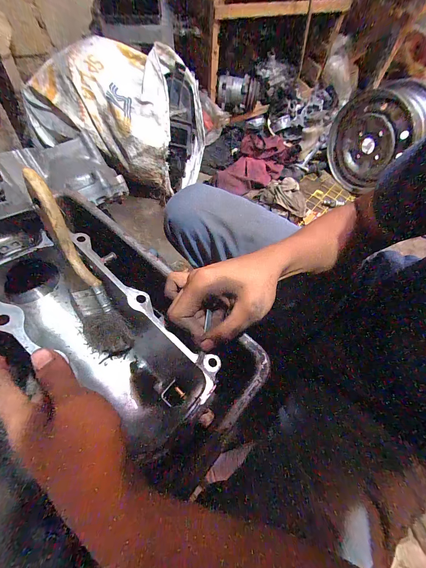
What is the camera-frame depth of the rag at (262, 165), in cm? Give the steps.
Edges: (278, 136), (235, 194)
Real size parallel to the image plane ≈ 32.4 cm
Size in pixels = √((278 - 235)² + (194 - 136)²) = 72 px
Focal length ≈ 240 px
Depth = focal length × real size / size in pixels = 240 × 32.4 / 72 = 108.0 cm
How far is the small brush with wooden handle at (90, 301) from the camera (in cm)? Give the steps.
Edges: (22, 168), (127, 352)
Real size parallel to the image plane ≈ 22.7 cm
Size in pixels = √((127 - 22)² + (352 - 168)²) = 212 px
Depth = focal length × real size / size in pixels = 240 × 22.7 / 212 = 25.7 cm
